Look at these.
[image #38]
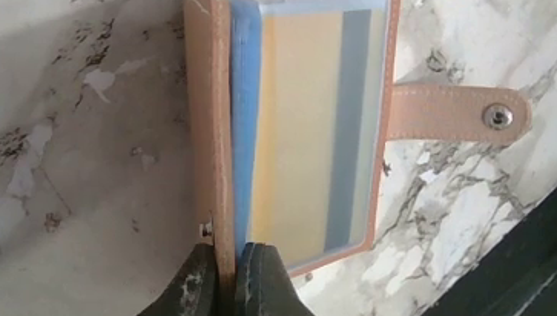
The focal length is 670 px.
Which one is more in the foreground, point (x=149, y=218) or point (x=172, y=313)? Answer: point (x=172, y=313)
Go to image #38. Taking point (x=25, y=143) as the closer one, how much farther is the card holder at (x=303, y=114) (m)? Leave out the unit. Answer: 0.034
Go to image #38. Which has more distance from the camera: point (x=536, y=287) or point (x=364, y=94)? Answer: point (x=536, y=287)
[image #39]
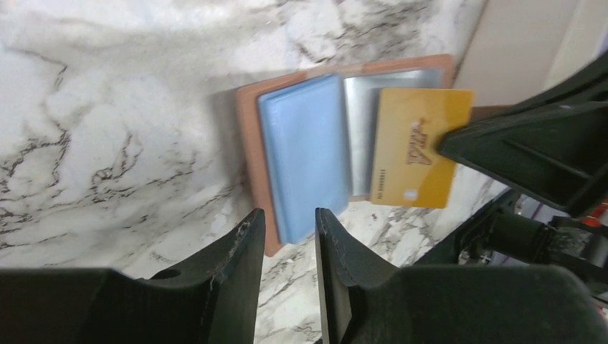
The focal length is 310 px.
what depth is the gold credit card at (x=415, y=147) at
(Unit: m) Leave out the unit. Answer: 0.199
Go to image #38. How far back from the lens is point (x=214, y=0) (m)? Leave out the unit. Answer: 0.119
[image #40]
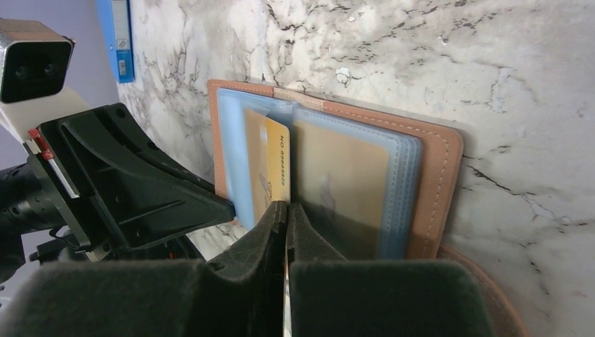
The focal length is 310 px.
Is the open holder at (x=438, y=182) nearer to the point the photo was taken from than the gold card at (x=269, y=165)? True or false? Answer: True
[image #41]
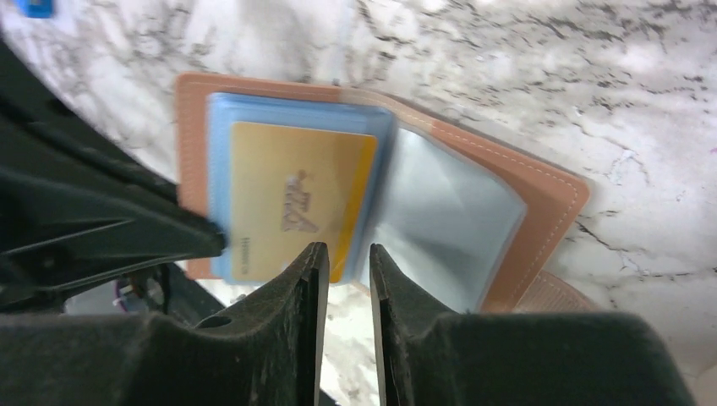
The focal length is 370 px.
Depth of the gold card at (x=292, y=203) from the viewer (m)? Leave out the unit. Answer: 0.163
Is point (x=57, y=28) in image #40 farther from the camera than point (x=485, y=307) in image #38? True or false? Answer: True
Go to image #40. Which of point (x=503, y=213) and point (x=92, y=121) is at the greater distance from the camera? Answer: point (x=92, y=121)
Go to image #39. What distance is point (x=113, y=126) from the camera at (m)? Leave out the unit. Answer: 0.139
